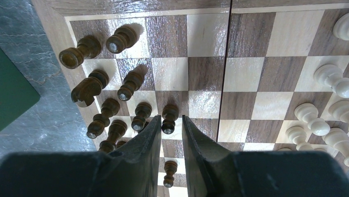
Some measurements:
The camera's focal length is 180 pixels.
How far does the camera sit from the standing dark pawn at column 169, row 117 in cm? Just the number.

15.7

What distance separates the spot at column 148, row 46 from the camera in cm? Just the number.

13.7

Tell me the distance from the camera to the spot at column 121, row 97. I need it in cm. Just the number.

13.8

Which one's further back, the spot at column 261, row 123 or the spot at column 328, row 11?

spot at column 261, row 123

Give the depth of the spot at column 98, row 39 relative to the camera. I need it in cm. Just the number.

13.9

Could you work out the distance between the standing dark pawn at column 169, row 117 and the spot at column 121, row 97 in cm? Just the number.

4.5

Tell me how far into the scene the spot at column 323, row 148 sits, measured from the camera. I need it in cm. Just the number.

17.6

